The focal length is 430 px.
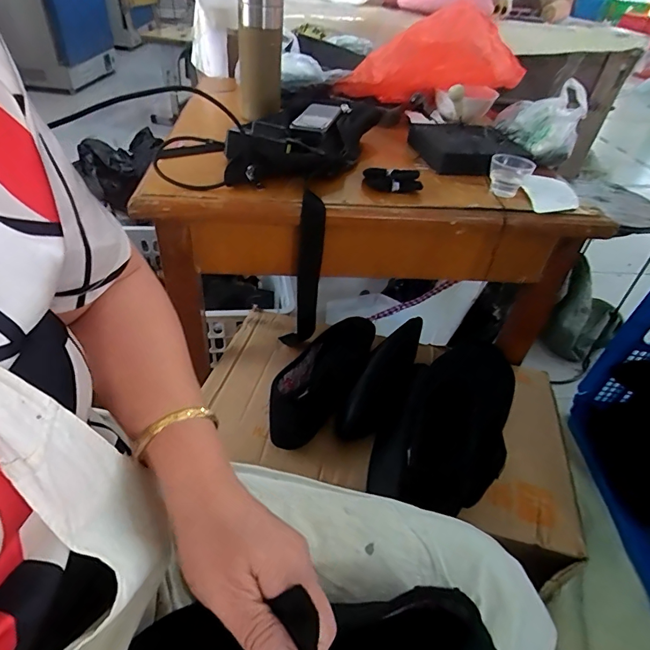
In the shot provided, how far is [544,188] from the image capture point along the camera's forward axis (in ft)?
2.087

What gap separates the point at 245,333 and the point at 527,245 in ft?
1.557

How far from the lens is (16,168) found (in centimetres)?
18.4

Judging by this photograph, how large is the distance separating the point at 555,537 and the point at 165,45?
255.0 cm

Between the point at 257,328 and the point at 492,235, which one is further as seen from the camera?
the point at 257,328

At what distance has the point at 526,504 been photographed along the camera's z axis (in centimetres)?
55.0

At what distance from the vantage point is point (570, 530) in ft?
1.801

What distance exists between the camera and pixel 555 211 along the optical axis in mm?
562

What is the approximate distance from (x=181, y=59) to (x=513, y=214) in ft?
7.160

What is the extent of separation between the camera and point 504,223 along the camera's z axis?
0.543m

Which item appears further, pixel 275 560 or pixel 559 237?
pixel 559 237

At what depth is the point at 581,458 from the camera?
3.062 feet

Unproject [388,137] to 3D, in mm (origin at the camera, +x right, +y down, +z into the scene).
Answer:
(105, -313, 712)

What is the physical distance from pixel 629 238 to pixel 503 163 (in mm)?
1123

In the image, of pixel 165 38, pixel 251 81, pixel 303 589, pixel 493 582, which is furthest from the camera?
pixel 165 38

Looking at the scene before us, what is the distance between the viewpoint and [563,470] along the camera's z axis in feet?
1.989

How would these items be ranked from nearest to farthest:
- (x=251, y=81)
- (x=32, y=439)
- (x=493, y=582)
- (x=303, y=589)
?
(x=32, y=439) → (x=303, y=589) → (x=493, y=582) → (x=251, y=81)

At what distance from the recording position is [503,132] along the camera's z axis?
0.703 m

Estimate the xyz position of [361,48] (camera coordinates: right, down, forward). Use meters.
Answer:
(0.073, -0.560, 0.865)

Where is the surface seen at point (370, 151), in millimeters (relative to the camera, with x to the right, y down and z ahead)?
(74, -285, 700)

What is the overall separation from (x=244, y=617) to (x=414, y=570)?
16.4 centimetres

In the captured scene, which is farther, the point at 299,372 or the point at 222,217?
the point at 299,372

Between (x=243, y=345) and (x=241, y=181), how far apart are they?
0.301 meters
